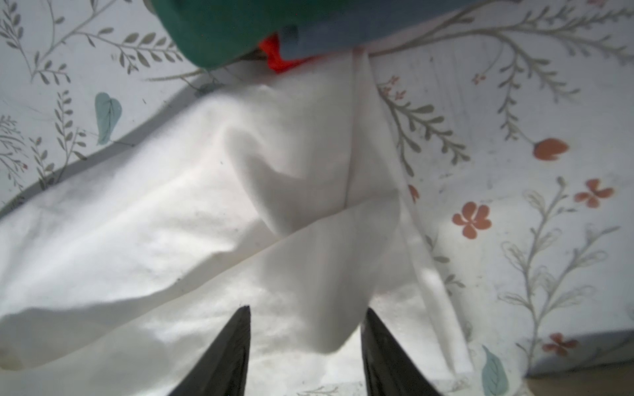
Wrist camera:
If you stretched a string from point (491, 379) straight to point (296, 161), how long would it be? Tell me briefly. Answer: approx 16 centimetres
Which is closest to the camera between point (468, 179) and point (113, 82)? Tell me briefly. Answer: Point (468, 179).
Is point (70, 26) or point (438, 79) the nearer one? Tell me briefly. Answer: Point (438, 79) is the nearer one.
